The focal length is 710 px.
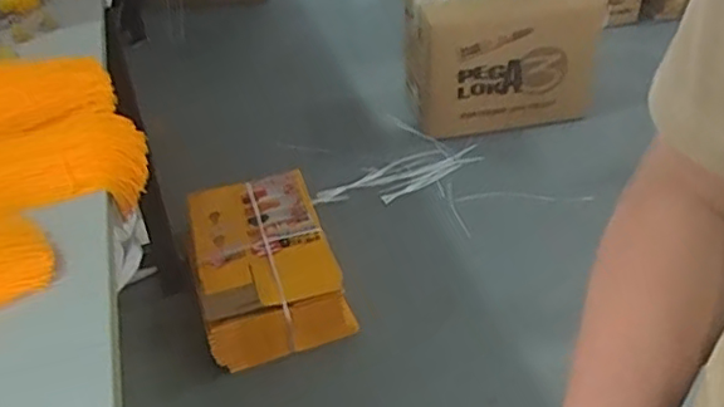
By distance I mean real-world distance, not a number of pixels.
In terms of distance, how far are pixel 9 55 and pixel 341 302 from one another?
2.415ft

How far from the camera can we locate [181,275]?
4.914ft

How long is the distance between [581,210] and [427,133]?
433 mm

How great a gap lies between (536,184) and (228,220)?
0.736 m

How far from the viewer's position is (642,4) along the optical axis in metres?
2.205

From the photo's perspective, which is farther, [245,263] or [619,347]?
[245,263]

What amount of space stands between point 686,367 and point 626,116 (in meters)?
1.522

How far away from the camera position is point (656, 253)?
0.376 metres

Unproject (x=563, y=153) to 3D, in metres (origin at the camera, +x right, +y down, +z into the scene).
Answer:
(0.501, -0.123, 1.757)

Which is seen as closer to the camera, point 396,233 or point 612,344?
point 612,344

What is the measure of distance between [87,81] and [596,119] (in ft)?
4.700

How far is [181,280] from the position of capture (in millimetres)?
1501

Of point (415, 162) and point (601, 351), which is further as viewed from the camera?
point (415, 162)

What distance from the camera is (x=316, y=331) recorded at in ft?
4.464

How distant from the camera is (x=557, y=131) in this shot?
1.817 metres

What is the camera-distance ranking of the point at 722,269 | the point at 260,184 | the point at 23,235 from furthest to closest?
1. the point at 260,184
2. the point at 23,235
3. the point at 722,269

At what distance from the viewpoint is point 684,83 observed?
0.323 m

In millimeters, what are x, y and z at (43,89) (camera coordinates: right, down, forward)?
(-311, -111, 690)

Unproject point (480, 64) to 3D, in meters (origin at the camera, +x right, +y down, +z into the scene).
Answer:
(0.292, -0.341, 1.736)

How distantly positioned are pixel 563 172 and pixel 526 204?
0.440 feet

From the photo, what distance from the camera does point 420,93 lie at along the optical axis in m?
1.782

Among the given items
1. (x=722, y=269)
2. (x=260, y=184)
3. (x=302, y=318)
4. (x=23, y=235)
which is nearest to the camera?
(x=722, y=269)

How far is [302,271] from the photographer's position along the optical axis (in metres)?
1.433
